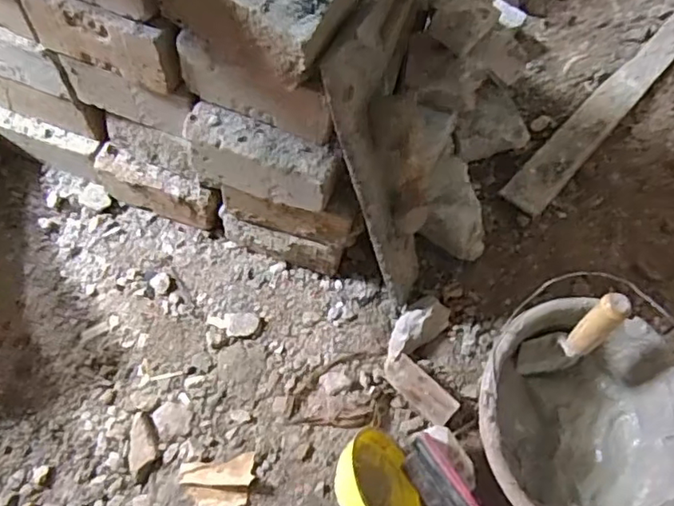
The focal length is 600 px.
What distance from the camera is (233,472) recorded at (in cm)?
83.5

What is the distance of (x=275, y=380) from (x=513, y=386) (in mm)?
353

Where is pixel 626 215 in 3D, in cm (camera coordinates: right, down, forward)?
(52.6, -6.8, 111.4)

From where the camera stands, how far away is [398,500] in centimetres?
84.3

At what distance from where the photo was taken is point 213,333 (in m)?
0.950

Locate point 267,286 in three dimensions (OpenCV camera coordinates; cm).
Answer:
(-11.6, 5.6, 99.7)

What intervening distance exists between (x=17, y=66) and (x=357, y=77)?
54.9 cm

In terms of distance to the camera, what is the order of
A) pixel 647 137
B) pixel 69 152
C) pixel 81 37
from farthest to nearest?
pixel 647 137 > pixel 69 152 > pixel 81 37

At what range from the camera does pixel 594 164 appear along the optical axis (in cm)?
112.7

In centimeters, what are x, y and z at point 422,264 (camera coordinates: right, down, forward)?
(14.7, 2.1, 104.8)

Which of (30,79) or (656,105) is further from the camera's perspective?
(656,105)

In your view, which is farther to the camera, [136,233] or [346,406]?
[136,233]

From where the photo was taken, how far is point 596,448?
0.851 meters

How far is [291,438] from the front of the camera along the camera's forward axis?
0.887 meters

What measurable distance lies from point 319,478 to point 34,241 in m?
0.615

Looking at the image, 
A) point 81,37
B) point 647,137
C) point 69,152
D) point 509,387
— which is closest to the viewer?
point 81,37

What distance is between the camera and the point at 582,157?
1.135 meters

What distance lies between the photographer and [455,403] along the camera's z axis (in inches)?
35.75

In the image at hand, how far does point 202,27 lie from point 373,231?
344 mm

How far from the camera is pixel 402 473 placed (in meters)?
0.859

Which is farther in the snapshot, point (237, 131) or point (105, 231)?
point (105, 231)

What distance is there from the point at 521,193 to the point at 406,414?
44.9cm

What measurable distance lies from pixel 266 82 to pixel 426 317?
0.455m
